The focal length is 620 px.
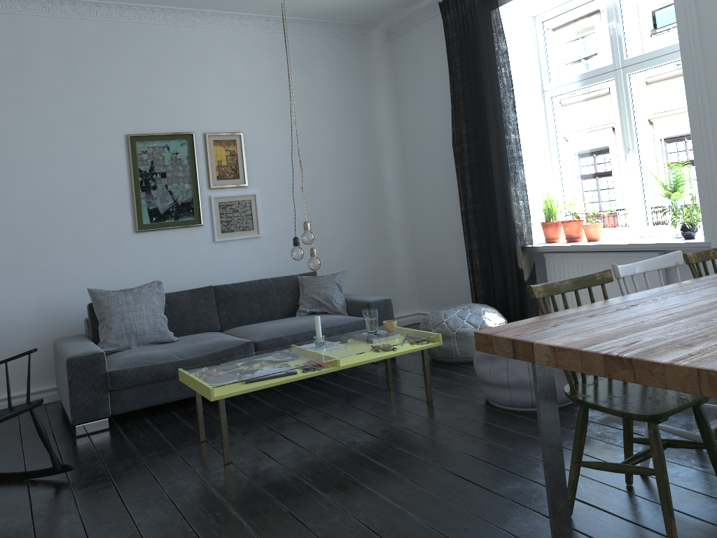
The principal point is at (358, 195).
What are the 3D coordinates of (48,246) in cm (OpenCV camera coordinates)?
(-238, 40, 474)

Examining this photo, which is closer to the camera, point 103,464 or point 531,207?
point 103,464

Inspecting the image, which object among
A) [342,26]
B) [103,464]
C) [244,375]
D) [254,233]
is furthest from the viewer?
[244,375]

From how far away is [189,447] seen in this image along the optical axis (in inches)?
131

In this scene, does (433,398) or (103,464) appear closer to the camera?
(103,464)

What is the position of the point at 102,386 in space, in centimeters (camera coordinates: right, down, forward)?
(-157, 117, 379)

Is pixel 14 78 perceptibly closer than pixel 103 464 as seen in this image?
No

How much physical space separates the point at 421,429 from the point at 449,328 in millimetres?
1340

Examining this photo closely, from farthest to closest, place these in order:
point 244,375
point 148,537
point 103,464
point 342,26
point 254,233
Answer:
point 244,375 → point 342,26 → point 254,233 → point 103,464 → point 148,537

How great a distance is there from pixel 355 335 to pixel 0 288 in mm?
7285

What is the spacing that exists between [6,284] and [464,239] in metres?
3.70

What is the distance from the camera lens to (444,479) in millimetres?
2600

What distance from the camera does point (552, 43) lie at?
17.4ft

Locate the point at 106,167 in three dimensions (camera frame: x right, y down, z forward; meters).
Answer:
(-2.05, -0.23, 5.01)

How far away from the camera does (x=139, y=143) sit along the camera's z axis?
16.9 feet

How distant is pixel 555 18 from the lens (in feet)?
17.3

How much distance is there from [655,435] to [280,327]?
306 cm

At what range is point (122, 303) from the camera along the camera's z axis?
439 cm

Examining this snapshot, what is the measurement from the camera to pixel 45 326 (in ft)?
15.4

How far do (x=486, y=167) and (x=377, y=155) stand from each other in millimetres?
1446

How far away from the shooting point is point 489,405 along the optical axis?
11.5 ft

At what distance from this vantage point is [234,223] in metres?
5.50

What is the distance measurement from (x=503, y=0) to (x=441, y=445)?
3.59m
